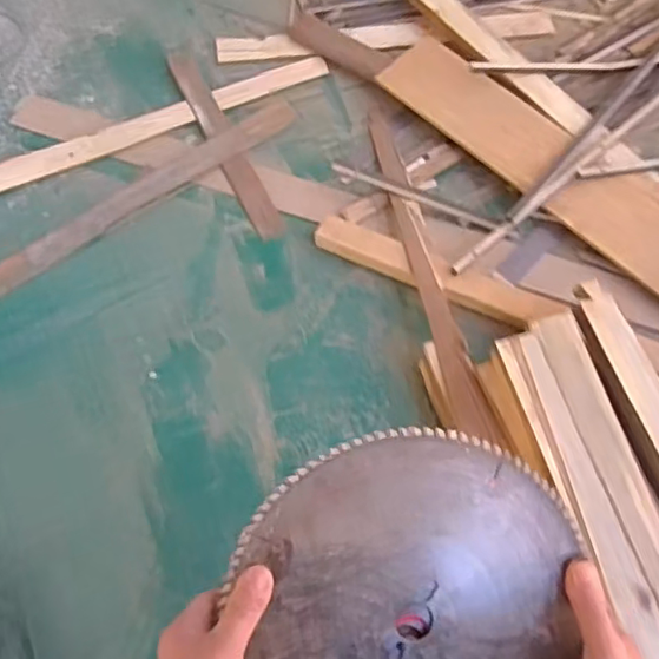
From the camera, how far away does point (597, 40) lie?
194.3 cm

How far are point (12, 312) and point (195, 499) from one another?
1.992 feet

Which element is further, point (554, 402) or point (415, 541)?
point (554, 402)

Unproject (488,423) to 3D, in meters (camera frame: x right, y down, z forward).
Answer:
(0.314, 0.183, 1.389)

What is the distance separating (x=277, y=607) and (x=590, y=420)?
3.062ft

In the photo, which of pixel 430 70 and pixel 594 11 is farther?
pixel 594 11

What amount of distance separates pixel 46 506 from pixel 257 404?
461 millimetres

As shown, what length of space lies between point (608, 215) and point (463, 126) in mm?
411

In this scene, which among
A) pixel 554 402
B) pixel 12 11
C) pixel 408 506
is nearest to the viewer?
pixel 408 506

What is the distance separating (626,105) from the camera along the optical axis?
179.6 centimetres

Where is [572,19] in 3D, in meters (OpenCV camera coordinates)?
(0.703, -0.901, 1.964)

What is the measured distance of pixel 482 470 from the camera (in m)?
0.548

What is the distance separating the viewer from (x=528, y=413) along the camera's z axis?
4.243 feet

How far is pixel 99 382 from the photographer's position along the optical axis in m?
1.530

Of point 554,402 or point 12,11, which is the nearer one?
point 554,402

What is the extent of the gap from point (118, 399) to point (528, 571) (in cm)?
113.7

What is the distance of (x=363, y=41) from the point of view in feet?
6.160

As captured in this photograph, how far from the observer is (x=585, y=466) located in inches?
49.67

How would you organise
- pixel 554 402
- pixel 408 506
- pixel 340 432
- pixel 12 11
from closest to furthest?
pixel 408 506 < pixel 554 402 < pixel 340 432 < pixel 12 11

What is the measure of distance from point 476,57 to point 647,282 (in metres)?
0.736

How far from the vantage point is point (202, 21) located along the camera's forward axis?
1934 mm

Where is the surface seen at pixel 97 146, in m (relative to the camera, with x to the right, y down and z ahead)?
(-0.599, -0.474, 1.754)

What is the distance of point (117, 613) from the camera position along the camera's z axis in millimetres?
1339
